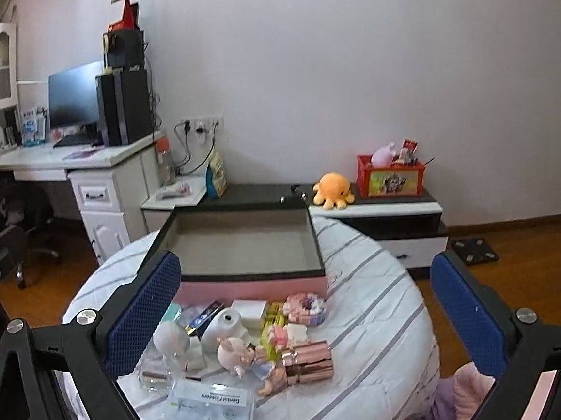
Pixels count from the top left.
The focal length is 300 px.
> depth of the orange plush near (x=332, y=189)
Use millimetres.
1375 millimetres
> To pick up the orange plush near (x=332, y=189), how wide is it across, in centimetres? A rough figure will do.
17 centimetres
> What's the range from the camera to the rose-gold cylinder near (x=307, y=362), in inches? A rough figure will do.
11 inches
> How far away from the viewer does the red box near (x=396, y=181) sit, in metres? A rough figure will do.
1.45 metres
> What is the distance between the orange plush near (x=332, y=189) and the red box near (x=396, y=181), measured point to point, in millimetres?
343 millimetres
